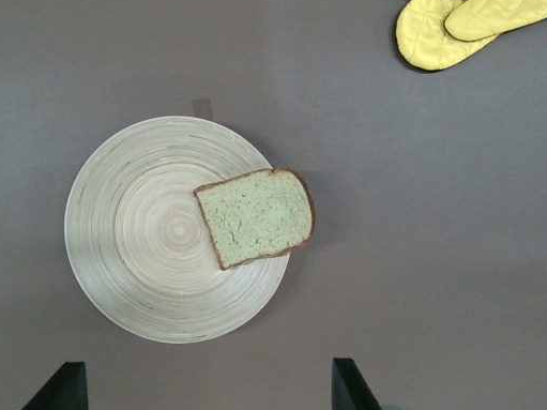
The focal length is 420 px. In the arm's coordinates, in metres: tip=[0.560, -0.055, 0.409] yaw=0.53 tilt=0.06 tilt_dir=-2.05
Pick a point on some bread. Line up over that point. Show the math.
Bread: pixel (259, 214)
Where the gripper would land: (243, 225)
Error right in the image ≈ 0.019 m
Error up in the image ≈ 0.015 m
Image right, in the arm's axes = (cos(yaw), sin(yaw)) = (cos(0.53), sin(0.53)) = (0.863, 0.506)
Image up, in the arm's axes = (-sin(yaw), cos(yaw)) = (-0.506, 0.863)
Move = error right · image right + error up · image up = 0.019 · (0.863, 0.506) + 0.015 · (-0.506, 0.863) = (0.009, 0.023) m
Target = tip + move = (0.560, -0.055) + (0.009, 0.023) = (0.569, -0.032) m
Distance to move = √(0.009² + 0.023²) = 0.025 m
Already lined up (within 0.02 m)? 0.025 ≥ 0.02, so no
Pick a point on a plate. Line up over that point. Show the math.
Plate: pixel (138, 243)
Where the gripper would land: (243, 225)
Error right in the image ≈ -0.149 m
Error up in the image ≈ -0.030 m
Image right, in the arm's axes = (cos(yaw), sin(yaw)) = (cos(0.53), sin(0.53)) = (0.863, 0.506)
Image up, in the arm's axes = (-sin(yaw), cos(yaw)) = (-0.506, 0.863)
Move = error right · image right + error up · image up = -0.149 · (0.863, 0.506) + (-0.030) · (-0.506, 0.863) = (-0.113, -0.101) m
Target = tip + move = (0.560, -0.055) + (-0.113, -0.101) = (0.447, -0.156) m
Distance to move = √((-0.113)² + (-0.101)²) = 0.152 m
Already lined up (within 0.02 m)? 0.152 ≥ 0.02, so no
